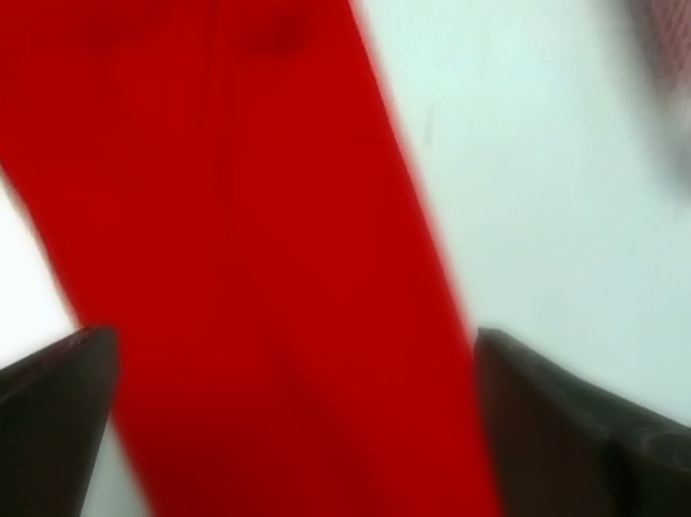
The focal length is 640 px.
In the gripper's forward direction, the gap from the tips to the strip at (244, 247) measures 15.1 centimetres.
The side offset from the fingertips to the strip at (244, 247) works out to 3.4 centimetres left.
